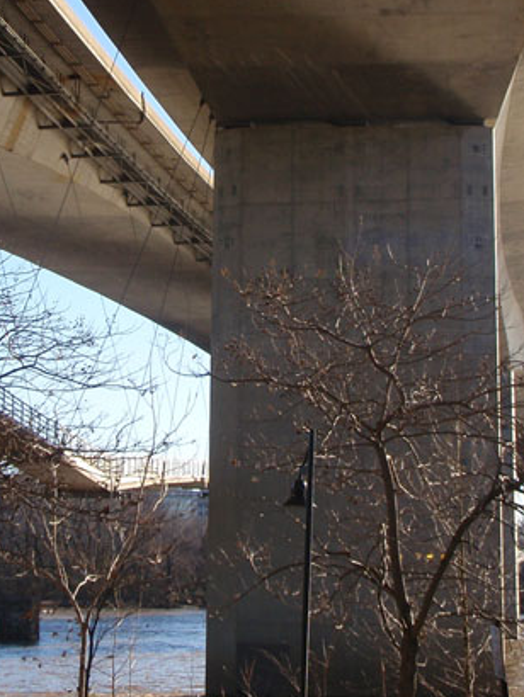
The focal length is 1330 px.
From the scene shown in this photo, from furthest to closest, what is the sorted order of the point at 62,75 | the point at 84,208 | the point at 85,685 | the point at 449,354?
the point at 84,208 → the point at 62,75 → the point at 449,354 → the point at 85,685

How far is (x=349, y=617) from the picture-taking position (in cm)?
2659

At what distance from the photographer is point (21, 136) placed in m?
35.0

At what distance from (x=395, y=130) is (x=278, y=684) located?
12346 millimetres

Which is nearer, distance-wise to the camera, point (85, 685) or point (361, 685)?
point (85, 685)

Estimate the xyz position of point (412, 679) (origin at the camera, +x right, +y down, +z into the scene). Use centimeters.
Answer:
(200, 439, 1813)

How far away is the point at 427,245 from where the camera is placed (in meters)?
29.3

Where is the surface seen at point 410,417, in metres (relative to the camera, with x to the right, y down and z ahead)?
(2.02, 0.93, 18.27)

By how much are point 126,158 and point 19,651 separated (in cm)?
2619

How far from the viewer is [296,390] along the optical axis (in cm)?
1815

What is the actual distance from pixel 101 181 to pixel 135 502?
20724 mm

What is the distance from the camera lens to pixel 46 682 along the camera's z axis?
126ft

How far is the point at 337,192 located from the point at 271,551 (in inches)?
317

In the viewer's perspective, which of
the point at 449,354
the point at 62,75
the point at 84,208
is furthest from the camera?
the point at 84,208

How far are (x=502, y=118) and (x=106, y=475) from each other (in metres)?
13.9

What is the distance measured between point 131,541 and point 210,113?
13.9 m

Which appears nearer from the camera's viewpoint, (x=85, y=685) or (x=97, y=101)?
(x=85, y=685)

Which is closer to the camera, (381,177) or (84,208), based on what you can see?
(381,177)

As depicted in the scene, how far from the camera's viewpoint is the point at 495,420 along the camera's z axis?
2111 centimetres

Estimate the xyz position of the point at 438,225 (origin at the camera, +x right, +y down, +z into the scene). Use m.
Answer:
(3.89, -2.73, 29.41)

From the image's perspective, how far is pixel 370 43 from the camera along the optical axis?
2636 cm

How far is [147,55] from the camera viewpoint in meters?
30.7

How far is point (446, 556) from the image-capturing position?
55.9ft
